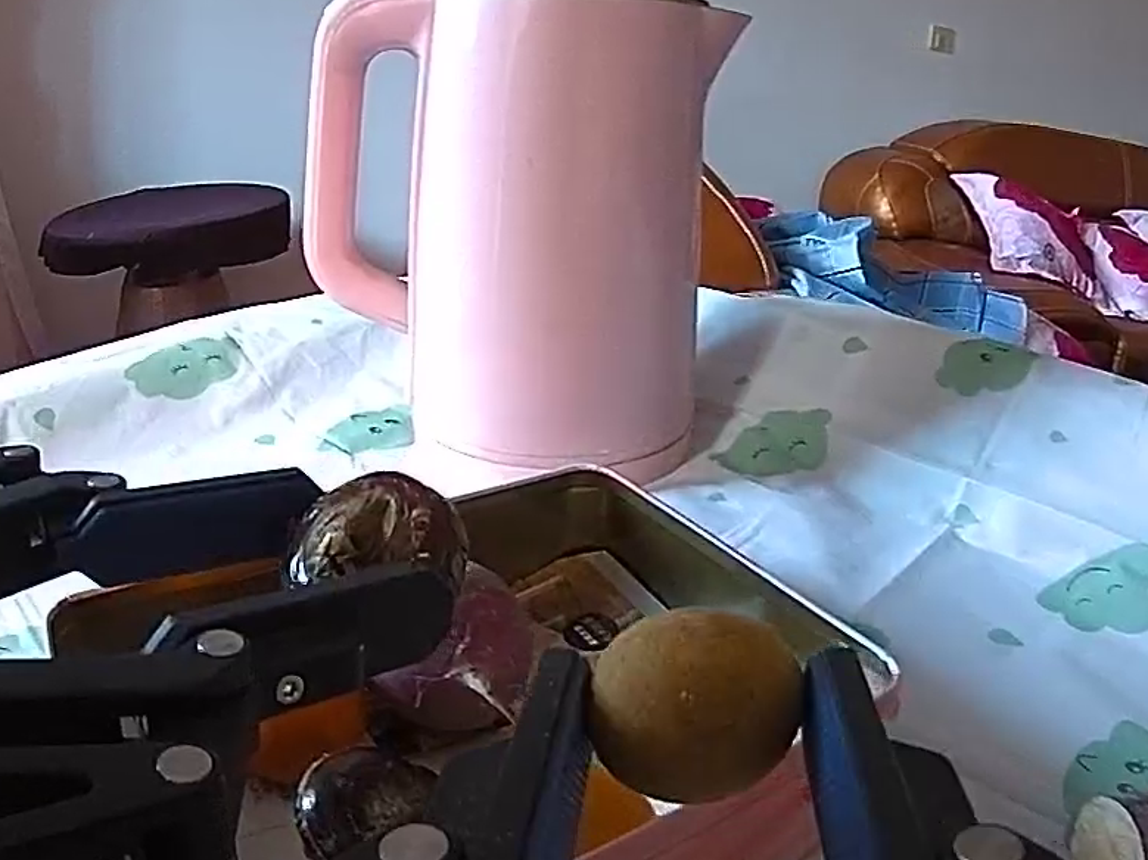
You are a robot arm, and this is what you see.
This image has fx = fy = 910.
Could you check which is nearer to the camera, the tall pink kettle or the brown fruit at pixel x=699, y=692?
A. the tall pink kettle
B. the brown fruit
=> B
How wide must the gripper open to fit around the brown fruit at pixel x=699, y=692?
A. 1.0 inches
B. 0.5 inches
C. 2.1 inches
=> A
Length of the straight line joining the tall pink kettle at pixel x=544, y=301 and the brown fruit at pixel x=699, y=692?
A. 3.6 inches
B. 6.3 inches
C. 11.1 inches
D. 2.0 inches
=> C
